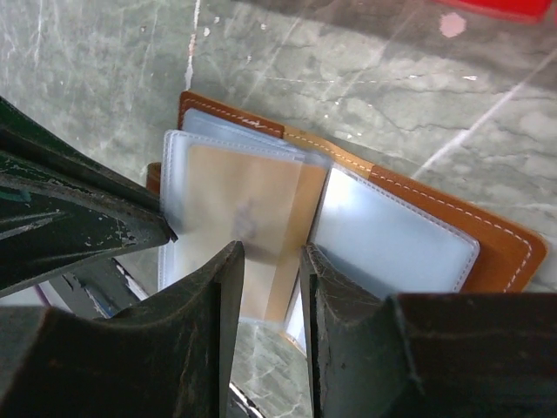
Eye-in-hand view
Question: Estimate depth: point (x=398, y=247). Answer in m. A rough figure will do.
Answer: 0.12

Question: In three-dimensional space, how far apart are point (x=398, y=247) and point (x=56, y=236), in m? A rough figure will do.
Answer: 0.13

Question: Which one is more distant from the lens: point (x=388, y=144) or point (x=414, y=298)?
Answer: point (x=388, y=144)

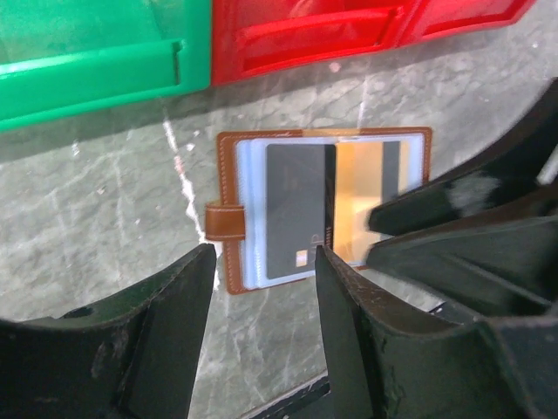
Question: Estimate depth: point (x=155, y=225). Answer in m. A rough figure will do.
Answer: 0.20

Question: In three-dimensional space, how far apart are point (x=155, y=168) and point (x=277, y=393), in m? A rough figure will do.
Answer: 0.19

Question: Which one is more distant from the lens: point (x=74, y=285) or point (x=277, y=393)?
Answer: point (x=277, y=393)

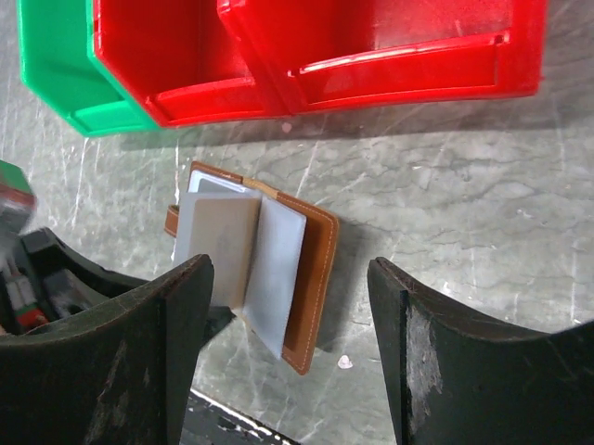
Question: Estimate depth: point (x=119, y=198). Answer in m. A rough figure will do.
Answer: 0.37

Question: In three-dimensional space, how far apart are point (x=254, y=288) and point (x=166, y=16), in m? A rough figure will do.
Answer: 0.20

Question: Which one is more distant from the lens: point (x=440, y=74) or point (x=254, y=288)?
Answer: point (x=254, y=288)

